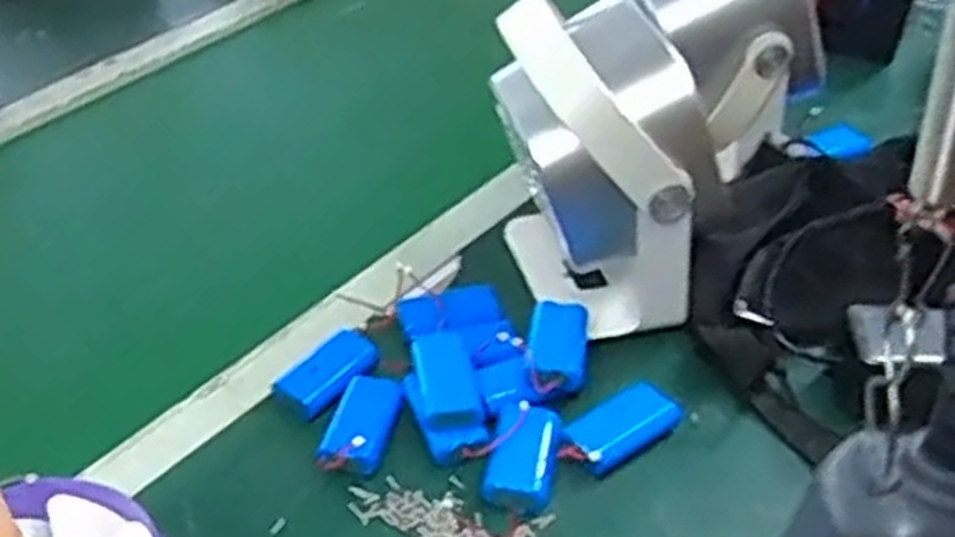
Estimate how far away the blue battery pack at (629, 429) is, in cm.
62.2
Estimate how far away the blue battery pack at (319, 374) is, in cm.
66.9
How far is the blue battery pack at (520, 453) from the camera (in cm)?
60.3
